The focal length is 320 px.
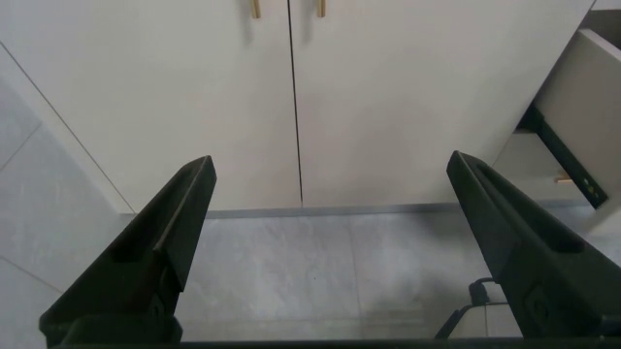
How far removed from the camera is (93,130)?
52.4cm

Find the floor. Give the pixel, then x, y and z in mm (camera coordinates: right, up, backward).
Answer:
(321,272), at (30, -222, -738)

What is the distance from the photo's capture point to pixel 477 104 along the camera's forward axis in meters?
0.531

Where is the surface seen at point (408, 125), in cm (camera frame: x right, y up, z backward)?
(17.4, 9.1, -55.8)

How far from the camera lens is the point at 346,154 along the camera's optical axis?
60.4 cm

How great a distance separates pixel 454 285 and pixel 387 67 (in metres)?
0.529

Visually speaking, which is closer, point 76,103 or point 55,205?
point 76,103

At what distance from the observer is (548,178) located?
27.52 inches

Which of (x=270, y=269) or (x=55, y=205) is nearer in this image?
(x=55, y=205)

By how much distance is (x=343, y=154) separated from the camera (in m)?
0.604

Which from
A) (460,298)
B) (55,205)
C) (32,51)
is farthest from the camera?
(460,298)

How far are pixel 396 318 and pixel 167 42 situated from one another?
66.0 cm

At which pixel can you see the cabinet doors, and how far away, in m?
(291, 98), 0.499 m

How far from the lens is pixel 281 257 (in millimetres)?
761

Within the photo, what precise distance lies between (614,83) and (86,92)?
2.418 ft

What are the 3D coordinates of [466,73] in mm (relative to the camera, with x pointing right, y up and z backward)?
(241, 159, -483)

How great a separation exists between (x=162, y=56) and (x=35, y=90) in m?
0.206

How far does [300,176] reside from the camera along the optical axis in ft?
2.125

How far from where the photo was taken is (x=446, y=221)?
0.831 meters
